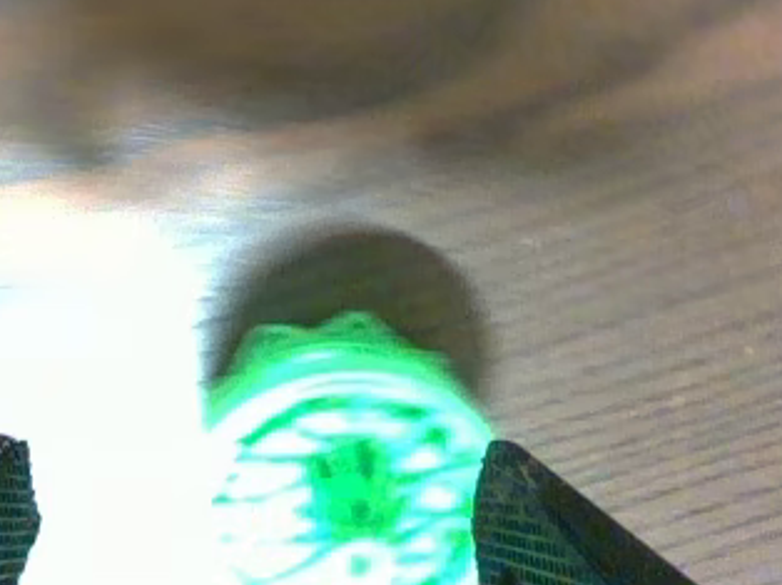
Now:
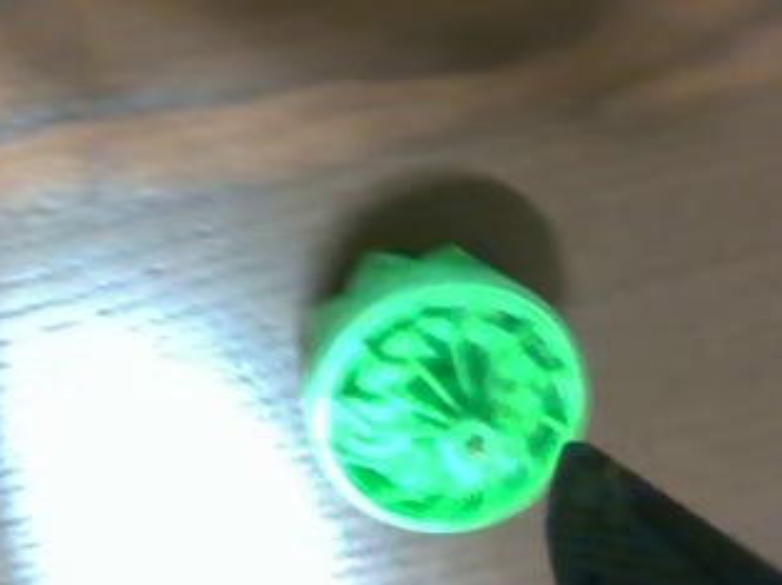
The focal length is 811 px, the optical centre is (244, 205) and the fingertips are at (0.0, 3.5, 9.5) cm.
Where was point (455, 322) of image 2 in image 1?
[348, 413]
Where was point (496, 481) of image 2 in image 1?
out of view
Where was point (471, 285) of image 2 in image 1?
[362, 371]
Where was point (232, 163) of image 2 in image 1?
[97, 234]
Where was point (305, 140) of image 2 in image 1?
[176, 203]
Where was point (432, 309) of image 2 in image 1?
[323, 399]
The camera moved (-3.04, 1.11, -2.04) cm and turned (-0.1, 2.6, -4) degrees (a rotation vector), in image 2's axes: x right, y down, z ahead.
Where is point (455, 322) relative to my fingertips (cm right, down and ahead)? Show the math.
Match in image 1: (348, 413)
Lens distortion: small
Corrected for the turn = (348, 413) rotated by (0.1, -2.6, 4) degrees = (296, 416)
Disparity in x = 296 - 455 = -159 px
Pixels from centre = 296 - 244 = 52 px
Depth = (focal length × move right - pixels from centre × move ahead) / disparity = (811 × (-3.04) - 52 × (-2.04)) / (-159) = (-2465.44 - (-106.08)) / (-159) = -2359.36 / (-159) = 14.8 cm
Right of the camera = (x - centre x) × depth / focal length = (455 - 244) × 14.8 / 811 = 3.9 cm
Down from the camera = (y - centre y) × depth / focal length = (322 - 205) × 14.8 / 811 = 2.1 cm
From the fingertips = (right, down, depth) - fingertips = (3.9, 2.1, 14.8) - (0.0, 3.5, 9.5) = (3.9, -1.4, 5.3) cm
Between the fingers? no
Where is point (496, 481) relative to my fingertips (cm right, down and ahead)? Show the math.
Match in image 1: out of view, so can't triangulate
Depth by eye ≈ 14.8 cm
Right of the camera = (x - centre x) × depth / focal length = (496 - 244) × 14.8 / 811 = 4.6 cm
Down from the camera = (y - centre y) × depth / focal length = (481 - 205) × 14.8 / 811 = 5.0 cm
From the fingertips = (right, down, depth) - fingertips = (4.6, 5.0, 14.8) - (0.0, 3.5, 9.5) = (4.6, 1.5, 5.3) cm
Between the fingers? no
